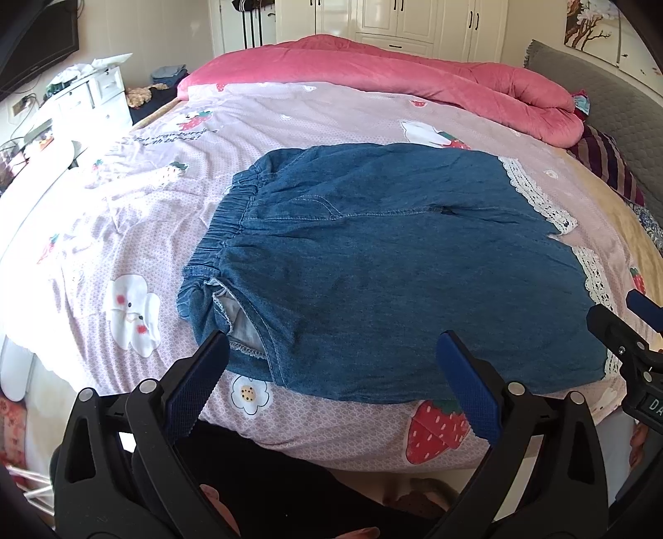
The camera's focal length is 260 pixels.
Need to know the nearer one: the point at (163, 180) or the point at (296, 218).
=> The point at (296, 218).
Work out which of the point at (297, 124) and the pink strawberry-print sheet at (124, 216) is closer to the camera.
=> The pink strawberry-print sheet at (124, 216).
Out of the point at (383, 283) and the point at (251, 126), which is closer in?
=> The point at (383, 283).
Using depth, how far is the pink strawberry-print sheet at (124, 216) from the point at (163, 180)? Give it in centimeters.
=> 8.4 cm.
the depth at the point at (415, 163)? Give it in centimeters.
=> 34.1 cm.
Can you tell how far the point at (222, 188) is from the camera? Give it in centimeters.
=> 31.0 cm.
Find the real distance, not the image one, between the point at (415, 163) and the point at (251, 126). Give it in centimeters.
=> 31.8 cm.
